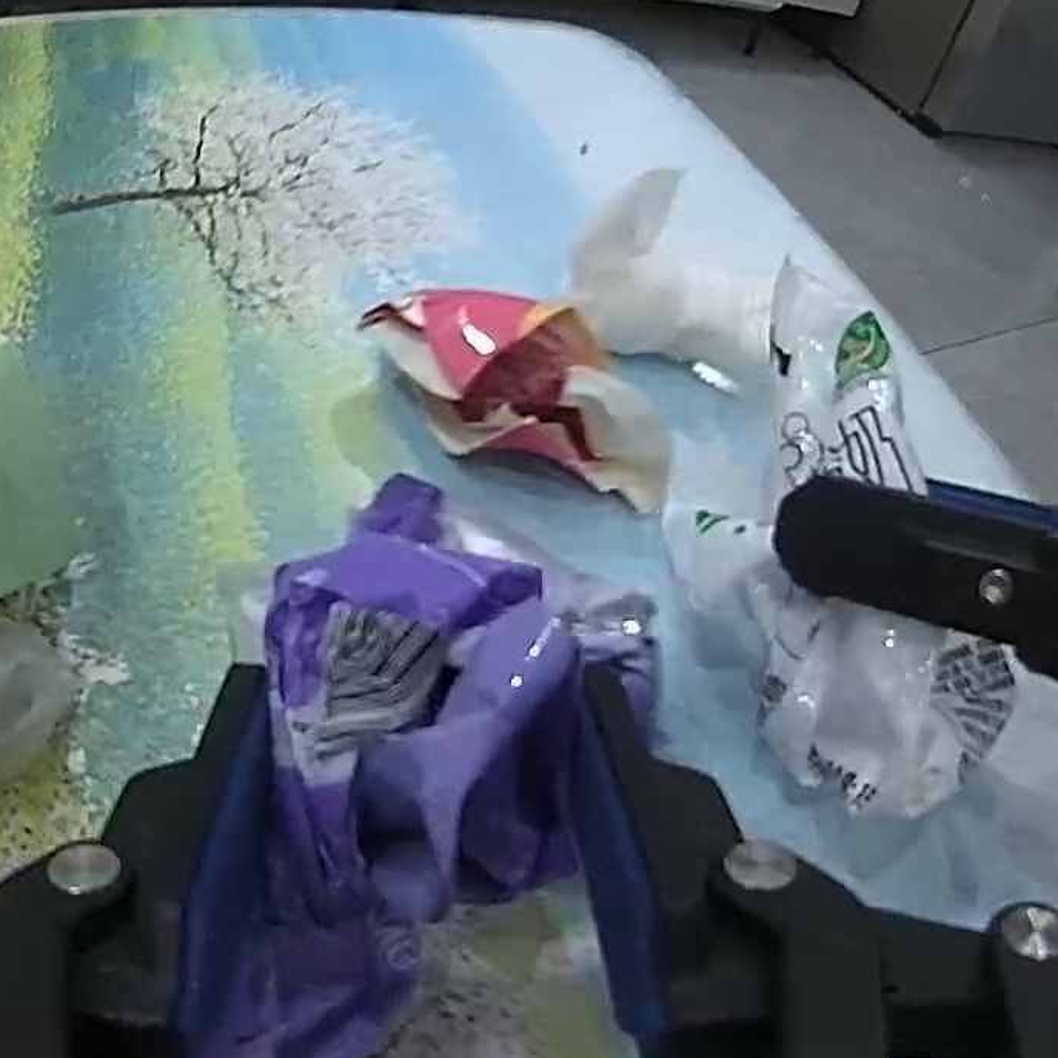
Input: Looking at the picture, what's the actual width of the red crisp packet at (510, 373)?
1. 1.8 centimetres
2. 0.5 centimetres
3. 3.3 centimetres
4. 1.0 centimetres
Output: 3. 3.3 centimetres
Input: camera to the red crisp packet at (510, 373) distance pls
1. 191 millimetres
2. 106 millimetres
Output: 1. 191 millimetres
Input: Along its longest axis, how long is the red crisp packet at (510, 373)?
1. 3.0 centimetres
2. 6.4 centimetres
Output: 2. 6.4 centimetres
